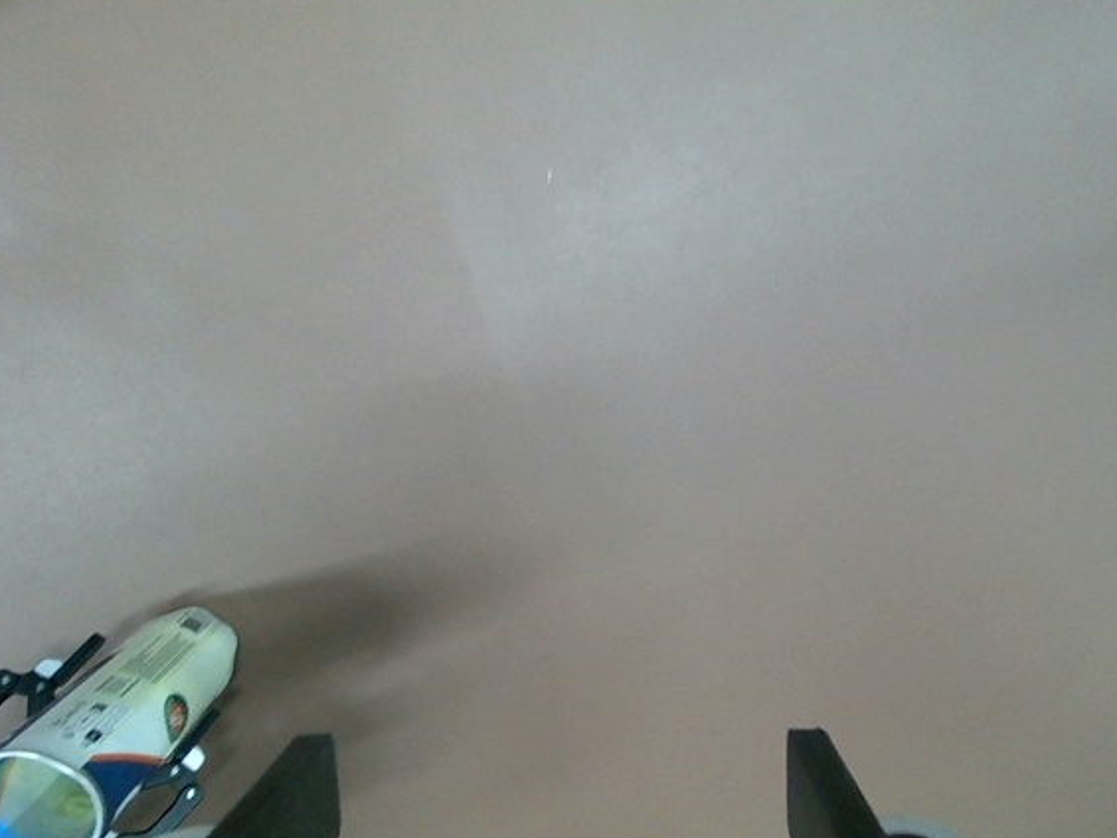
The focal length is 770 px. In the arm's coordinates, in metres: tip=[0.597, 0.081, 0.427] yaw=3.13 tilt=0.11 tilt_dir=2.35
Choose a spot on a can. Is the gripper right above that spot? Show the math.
Can: at (113, 720)
Going straight down, the gripper lands at: (550, 438)
Gap right in the image ≈ -0.246 m
Gap up in the image ≈ -0.125 m
Image right, in the arm's axes = (cos(yaw), sin(yaw)) = (cos(3.13), sin(3.13)) = (-1.000, 0.012)
Image up, in the arm's axes = (-sin(yaw), cos(yaw)) = (-0.012, -1.000)
Move = gap right × image right + gap up × image up = -0.246 × (-1.000, 0.012) + (-0.125) × (-0.012, -1.000) = (0.247, 0.122) m
Goal = tip + move = (0.597, 0.081) + (0.247, 0.122) = (0.844, 0.203) m
Distance to move = √(0.247² + 0.122²) = 0.275 m
Lined up (within 0.02 m)? 0.275 ≥ 0.02, so no
